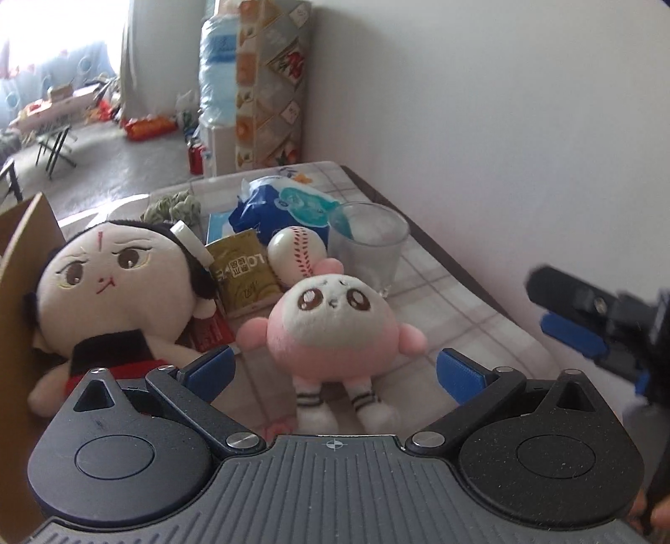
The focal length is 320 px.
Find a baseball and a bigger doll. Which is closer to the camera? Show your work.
Baseball: pixel (297, 253), depth ≈ 27.3 cm
Bigger doll: pixel (117, 285), depth ≈ 16.5 cm
Comparison: 16.5 < 27.3
Answer: bigger doll
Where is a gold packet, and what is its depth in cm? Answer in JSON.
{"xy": [243, 272], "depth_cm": 26.8}
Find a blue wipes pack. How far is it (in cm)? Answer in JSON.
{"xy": [281, 205], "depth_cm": 31.7}
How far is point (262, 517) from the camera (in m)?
0.04
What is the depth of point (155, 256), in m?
0.19
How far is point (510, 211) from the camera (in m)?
0.43
